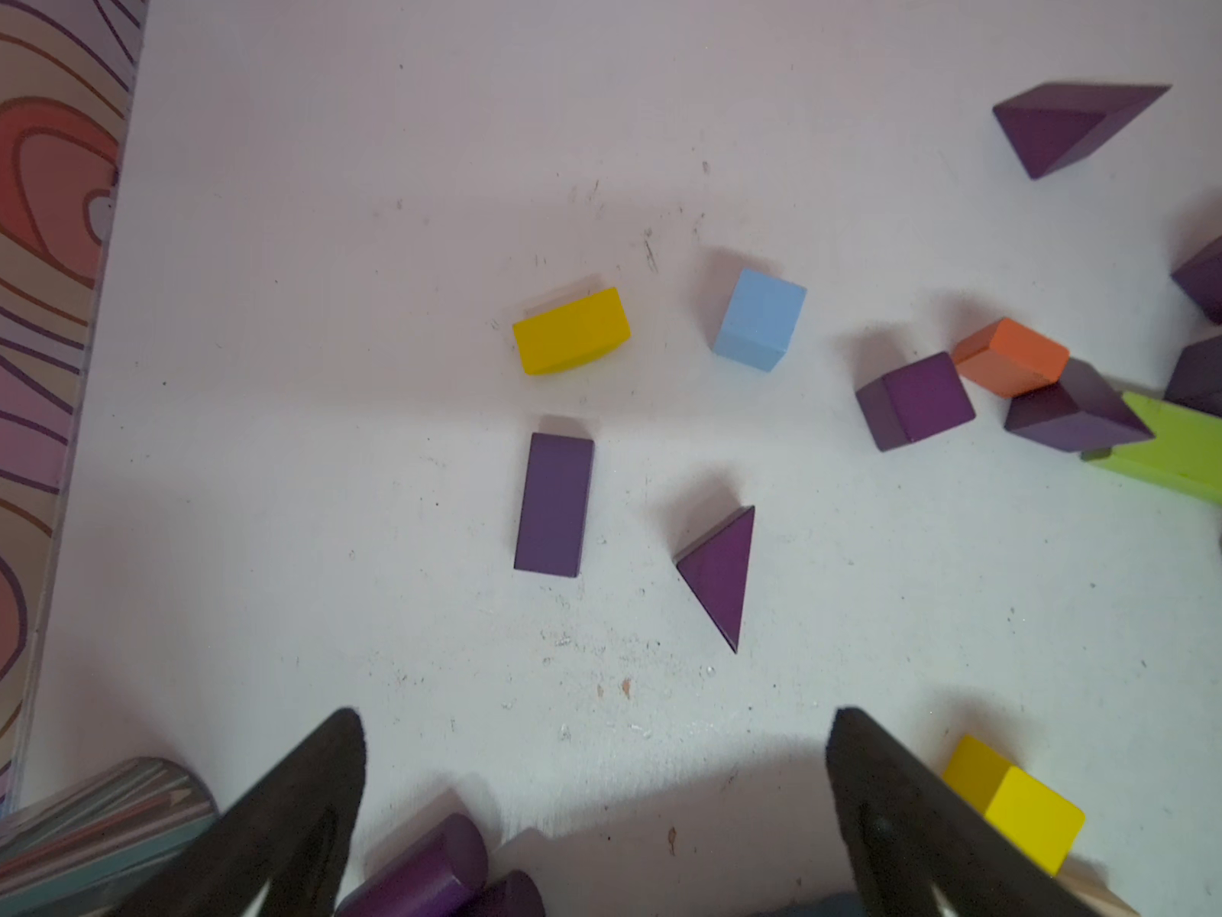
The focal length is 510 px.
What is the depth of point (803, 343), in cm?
25.1
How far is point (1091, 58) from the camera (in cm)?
25.6
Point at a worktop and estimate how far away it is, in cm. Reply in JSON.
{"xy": [334, 238], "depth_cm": 27.8}
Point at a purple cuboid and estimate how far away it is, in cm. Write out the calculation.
Pixel: (551, 506)
Edge pixels: (522, 501), (587, 509)
Apparent size = √((587 − 522)² + (509 − 501)²) = 65 px
True size ≈ 3.0 cm
Distance = focal length × true size ÷ apparent size = 510 × 3.0 ÷ 65 = 23.5 cm
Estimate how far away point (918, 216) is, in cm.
25.3
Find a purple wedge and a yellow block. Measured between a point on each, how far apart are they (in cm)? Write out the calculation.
Purple wedge: at (719, 571), depth ≈ 21.3 cm
Yellow block: at (570, 330), depth ≈ 24.5 cm
Offset across the image ≈ 11.9 cm
Depth offset = 24.5 − 21.3 = 3.2 cm
Straight-line distance = √(offset across the image² + depth offset²) = √(11.9² + 3.2²) = 12.3 cm
